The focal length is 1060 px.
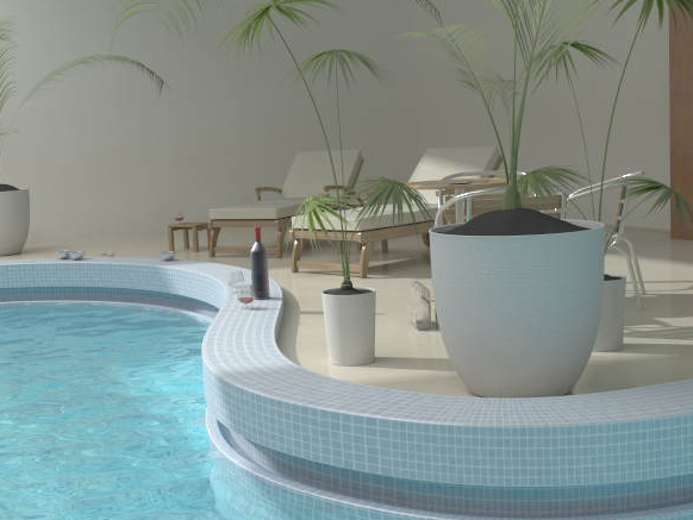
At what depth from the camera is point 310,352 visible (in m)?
5.09

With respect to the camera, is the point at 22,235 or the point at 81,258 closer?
the point at 81,258

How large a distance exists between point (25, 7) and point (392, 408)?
8.90 metres

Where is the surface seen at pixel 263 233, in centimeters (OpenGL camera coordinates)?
(-89, 28, -1133)

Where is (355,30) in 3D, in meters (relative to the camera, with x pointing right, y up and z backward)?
(0.10, 2.79, -12.90)

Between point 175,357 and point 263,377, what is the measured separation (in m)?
2.21

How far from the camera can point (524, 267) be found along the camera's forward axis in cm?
387

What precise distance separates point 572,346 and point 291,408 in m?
1.06

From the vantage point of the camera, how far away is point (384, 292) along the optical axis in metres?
6.90

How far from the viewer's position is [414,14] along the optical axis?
43.4 ft

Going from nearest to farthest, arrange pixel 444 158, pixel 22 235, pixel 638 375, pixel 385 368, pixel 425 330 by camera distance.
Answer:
pixel 638 375 → pixel 385 368 → pixel 425 330 → pixel 444 158 → pixel 22 235

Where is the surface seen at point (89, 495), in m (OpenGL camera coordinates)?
(-0.96, -0.89, -3.90)

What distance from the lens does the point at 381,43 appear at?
1307 cm

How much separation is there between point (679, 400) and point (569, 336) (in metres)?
0.45

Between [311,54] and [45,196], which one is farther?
[311,54]

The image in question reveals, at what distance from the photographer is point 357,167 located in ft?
34.0

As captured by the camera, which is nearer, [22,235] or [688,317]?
[688,317]

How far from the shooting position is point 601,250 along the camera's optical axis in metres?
4.04

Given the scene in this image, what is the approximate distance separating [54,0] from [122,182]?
2.12 meters

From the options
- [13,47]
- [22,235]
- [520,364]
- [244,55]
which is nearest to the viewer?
[520,364]

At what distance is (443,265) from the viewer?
4046mm

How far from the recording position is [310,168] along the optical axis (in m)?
10.5

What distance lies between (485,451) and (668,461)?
1.96 ft
